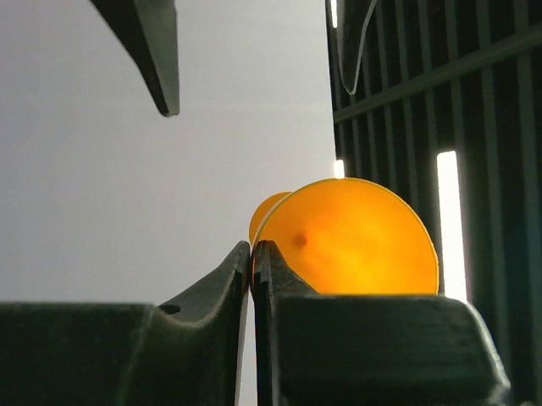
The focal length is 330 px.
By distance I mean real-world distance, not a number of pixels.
how far away is pixel x=417, y=238 from pixel x=305, y=226
2.0 in

Can you see whether pixel x=362, y=200 or pixel x=124, y=260 is farther from the camera?
Pixel x=124, y=260

Please report the distance between the lens and pixel x=417, y=238.
6.0 in

How far do you reckon pixel x=471, y=28 is from pixel x=124, y=260?
74.3 in

